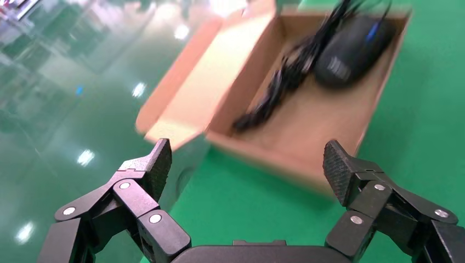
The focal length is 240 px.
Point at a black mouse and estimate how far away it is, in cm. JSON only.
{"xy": [357, 45], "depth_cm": 30.0}
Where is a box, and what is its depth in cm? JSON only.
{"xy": [215, 81], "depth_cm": 42.6}
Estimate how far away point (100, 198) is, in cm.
9.9
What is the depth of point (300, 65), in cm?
35.2
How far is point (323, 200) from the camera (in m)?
0.276
